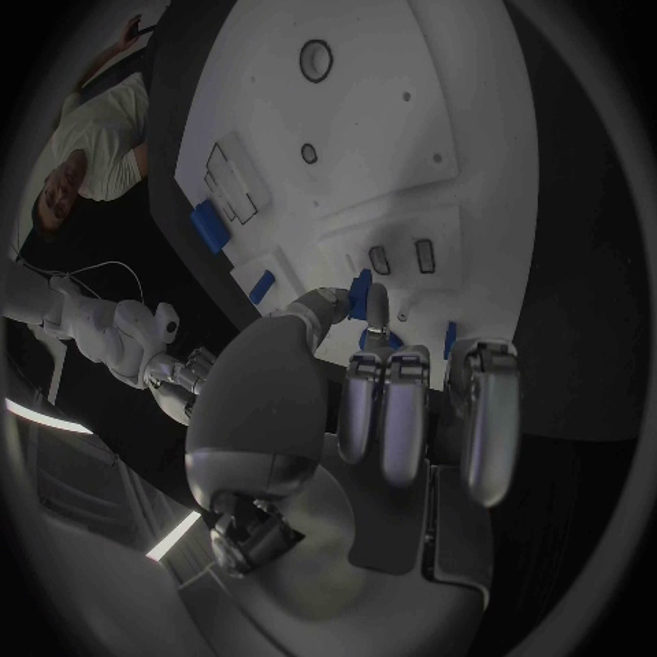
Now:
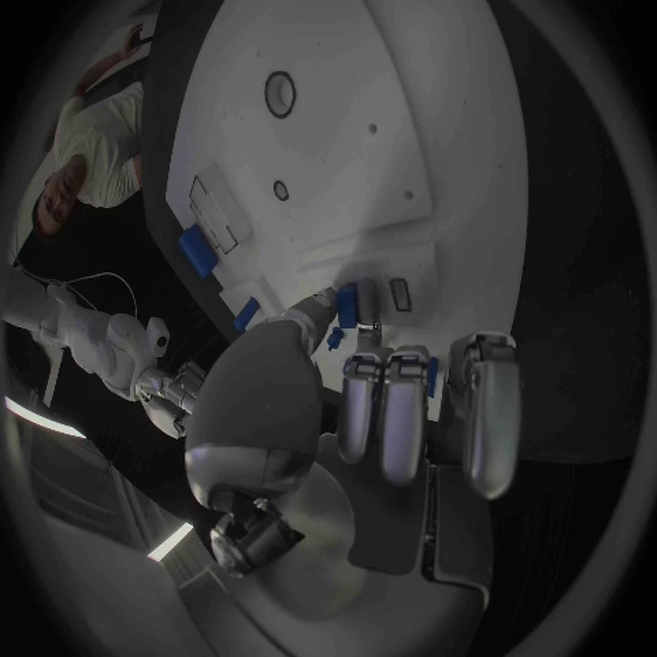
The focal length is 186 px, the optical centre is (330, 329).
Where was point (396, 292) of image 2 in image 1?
[421, 253]
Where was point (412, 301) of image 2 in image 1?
[436, 262]
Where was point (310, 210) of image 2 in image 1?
[339, 172]
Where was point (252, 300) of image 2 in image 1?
[267, 273]
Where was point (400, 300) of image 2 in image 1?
[424, 262]
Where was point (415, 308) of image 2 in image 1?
[438, 270]
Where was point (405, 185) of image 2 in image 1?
[435, 149]
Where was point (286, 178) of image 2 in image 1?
[316, 141]
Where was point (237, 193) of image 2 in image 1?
[258, 161]
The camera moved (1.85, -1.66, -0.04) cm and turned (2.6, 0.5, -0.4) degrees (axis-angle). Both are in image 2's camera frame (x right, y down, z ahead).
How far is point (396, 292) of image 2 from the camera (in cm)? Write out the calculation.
Match in image 1: (421, 253)
Lens distortion: too large to triangulate
Depth ≈ 12.0 cm
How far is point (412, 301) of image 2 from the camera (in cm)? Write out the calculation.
Match in image 1: (436, 262)
Lens distortion: too large to triangulate
Depth ≈ 11.8 cm
